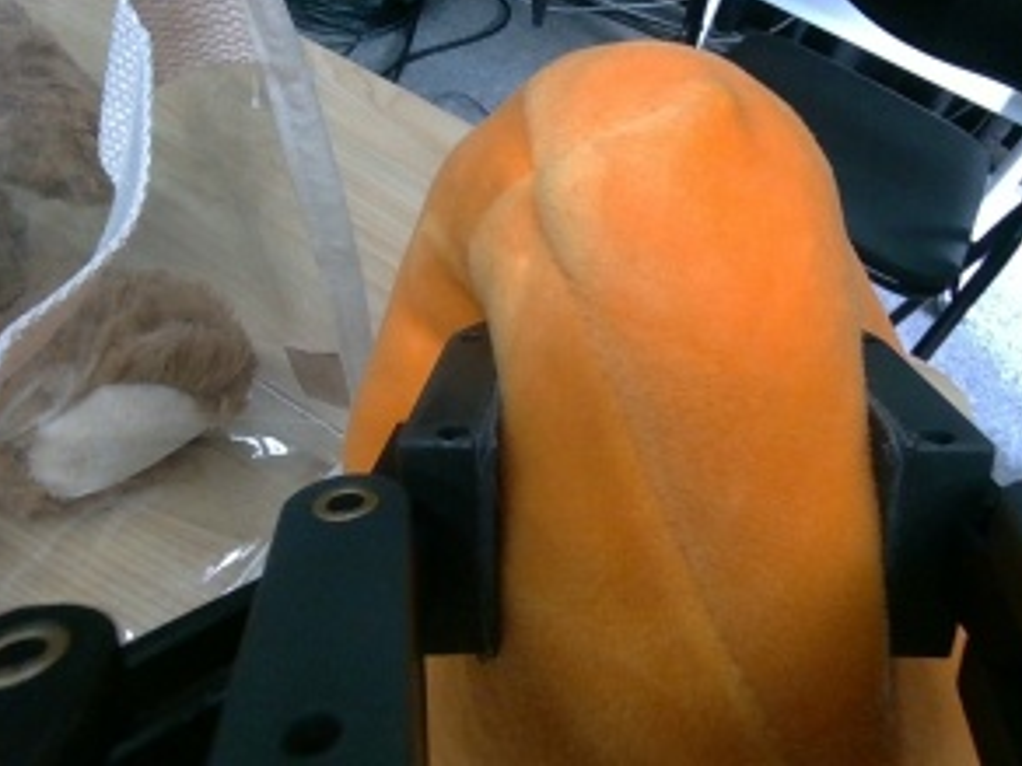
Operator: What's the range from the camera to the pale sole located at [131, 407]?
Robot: Looks like 21.4 cm.
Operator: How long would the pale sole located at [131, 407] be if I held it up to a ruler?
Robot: It comes to about 4.5 cm.
